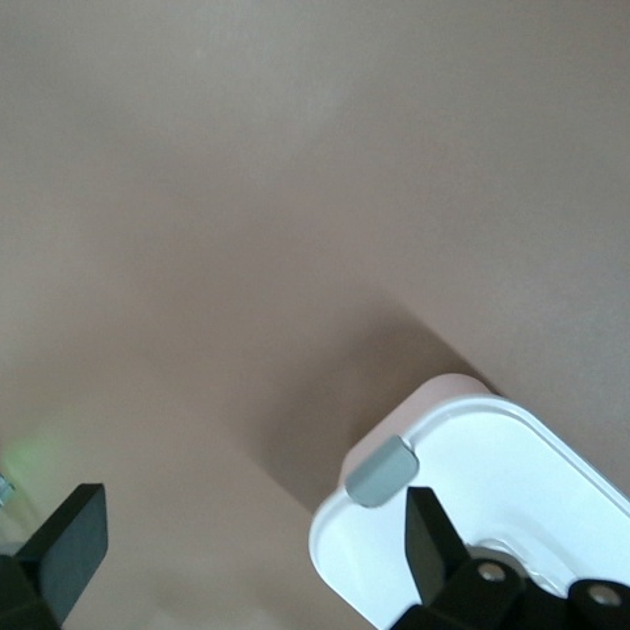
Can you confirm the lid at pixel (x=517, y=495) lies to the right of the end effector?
Yep.
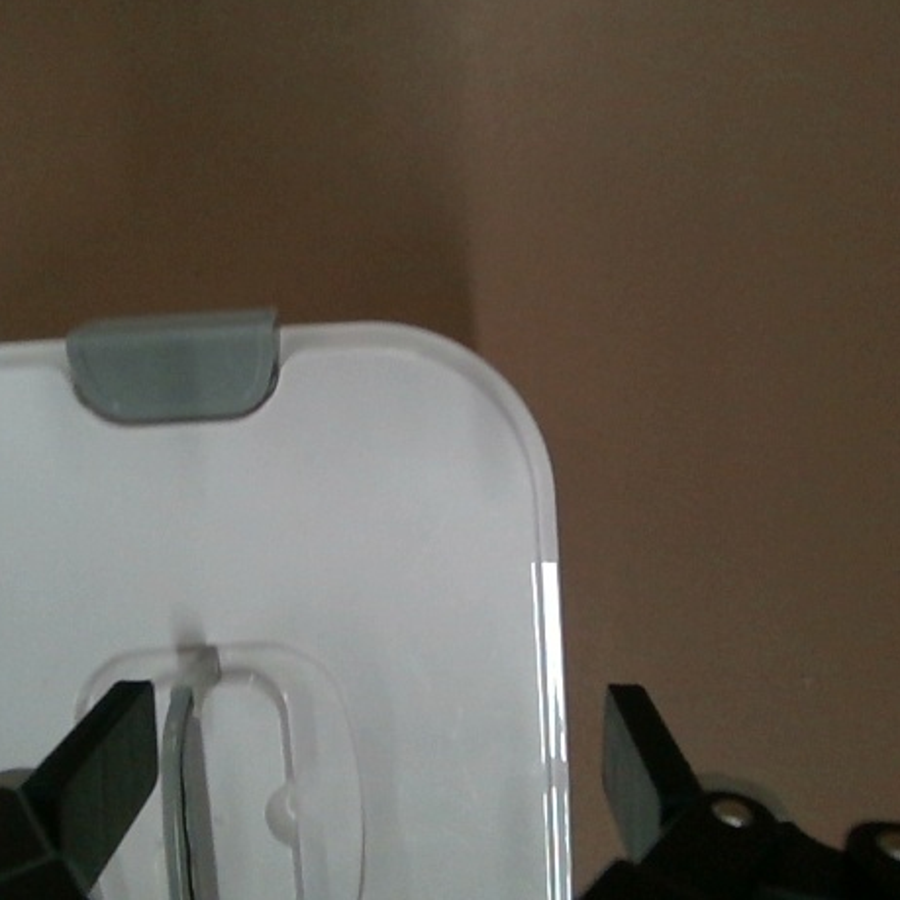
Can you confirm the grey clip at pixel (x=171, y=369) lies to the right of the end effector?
Nope.
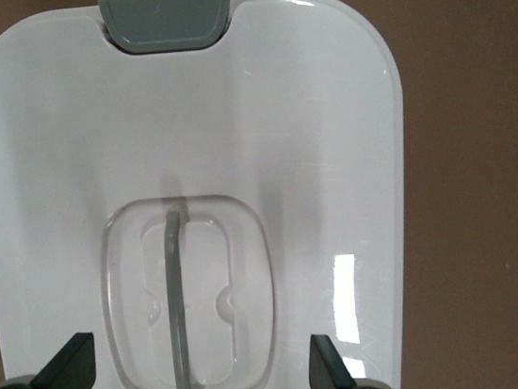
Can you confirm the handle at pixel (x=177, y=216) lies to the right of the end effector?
Nope.
